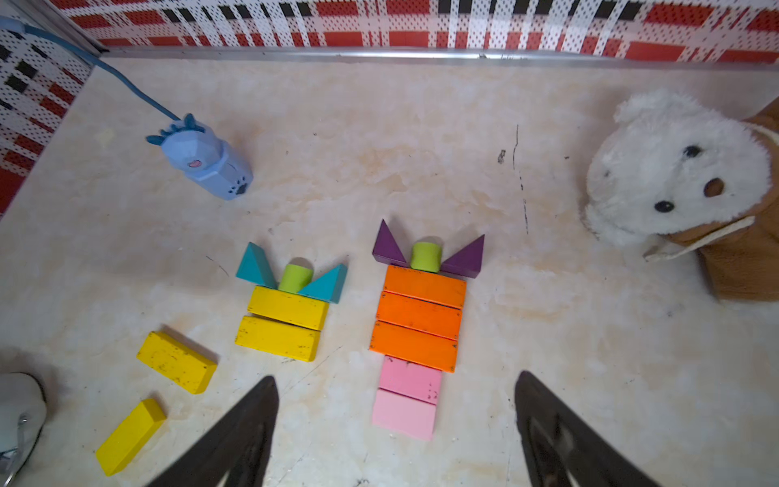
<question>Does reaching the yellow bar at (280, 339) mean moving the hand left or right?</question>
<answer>left</answer>
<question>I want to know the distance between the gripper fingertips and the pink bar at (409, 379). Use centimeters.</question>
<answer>19.6 cm</answer>
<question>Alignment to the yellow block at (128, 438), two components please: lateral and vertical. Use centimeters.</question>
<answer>left by 27.7 cm, down by 21.3 cm</answer>
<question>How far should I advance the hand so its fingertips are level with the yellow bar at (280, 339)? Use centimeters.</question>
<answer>15.9 cm</answer>
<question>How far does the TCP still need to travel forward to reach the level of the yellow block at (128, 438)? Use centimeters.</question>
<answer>10.4 cm</answer>
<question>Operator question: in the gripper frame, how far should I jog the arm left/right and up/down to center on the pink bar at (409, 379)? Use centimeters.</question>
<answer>right by 1.7 cm, down by 15.0 cm</answer>
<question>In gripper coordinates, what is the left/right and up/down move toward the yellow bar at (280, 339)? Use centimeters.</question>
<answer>left by 12.4 cm, down by 13.6 cm</answer>
